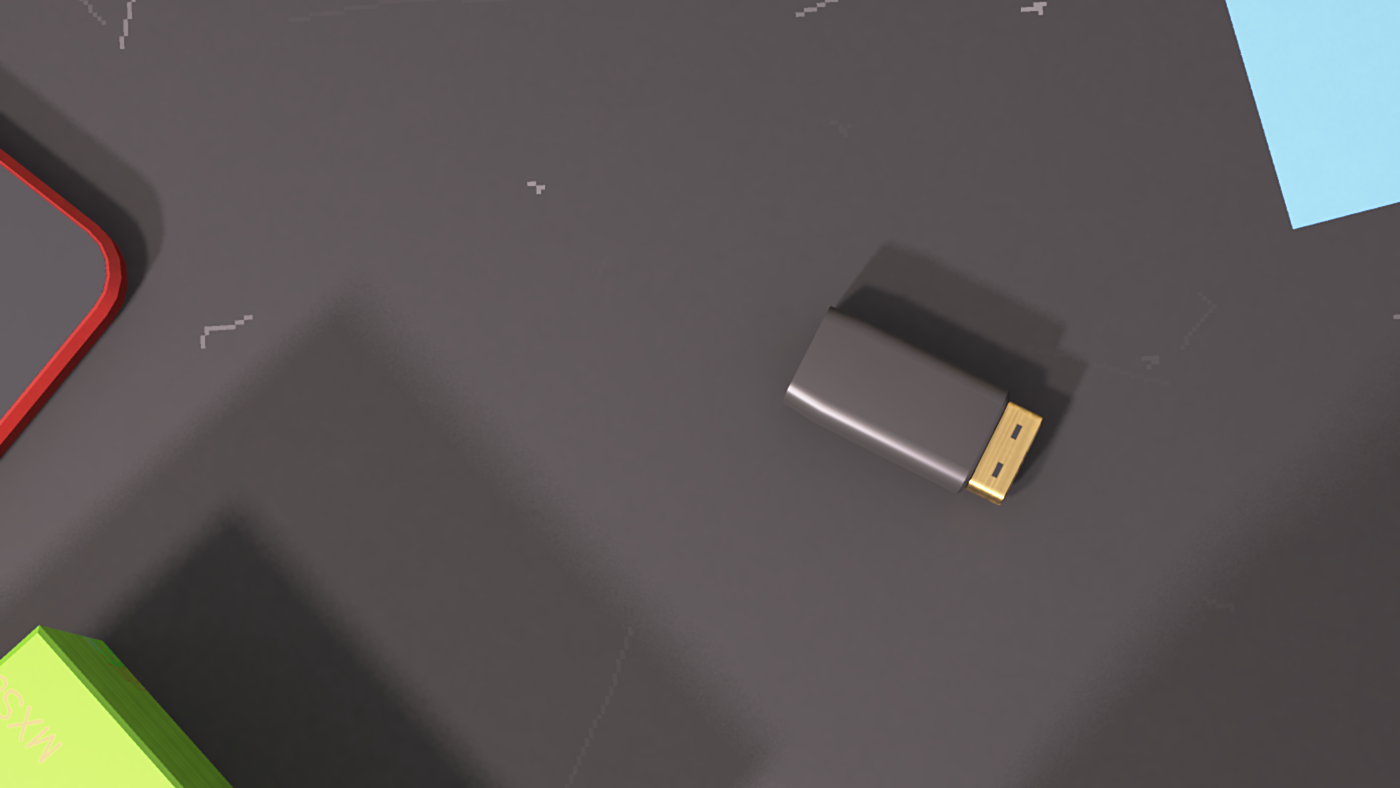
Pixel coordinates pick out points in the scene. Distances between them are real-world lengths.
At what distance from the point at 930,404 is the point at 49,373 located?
135 millimetres

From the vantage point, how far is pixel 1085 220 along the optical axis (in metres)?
0.444

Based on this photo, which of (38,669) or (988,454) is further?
(988,454)

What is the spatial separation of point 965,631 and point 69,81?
0.544ft

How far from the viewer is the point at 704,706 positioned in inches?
17.06

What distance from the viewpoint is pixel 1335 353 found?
44.1cm

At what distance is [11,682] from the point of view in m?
0.390

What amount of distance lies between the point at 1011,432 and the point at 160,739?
13.5 centimetres

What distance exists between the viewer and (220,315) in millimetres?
442

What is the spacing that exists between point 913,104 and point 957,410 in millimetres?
52

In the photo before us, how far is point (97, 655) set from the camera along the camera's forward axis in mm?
417

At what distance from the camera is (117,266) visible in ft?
1.430

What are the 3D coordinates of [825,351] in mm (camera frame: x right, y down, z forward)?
(19, -6, 430)

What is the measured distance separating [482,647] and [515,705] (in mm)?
10

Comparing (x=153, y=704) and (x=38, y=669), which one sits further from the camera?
(x=153, y=704)

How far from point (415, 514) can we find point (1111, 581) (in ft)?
0.356

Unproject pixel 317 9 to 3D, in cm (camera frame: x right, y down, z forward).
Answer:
(-6.1, -6.1, 44.9)

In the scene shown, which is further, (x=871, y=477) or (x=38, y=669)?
(x=871, y=477)

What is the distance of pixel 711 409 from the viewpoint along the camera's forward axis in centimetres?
44.0

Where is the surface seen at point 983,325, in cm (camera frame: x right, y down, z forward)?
(4.4, -1.1, 44.2)

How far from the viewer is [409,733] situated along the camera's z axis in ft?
1.420
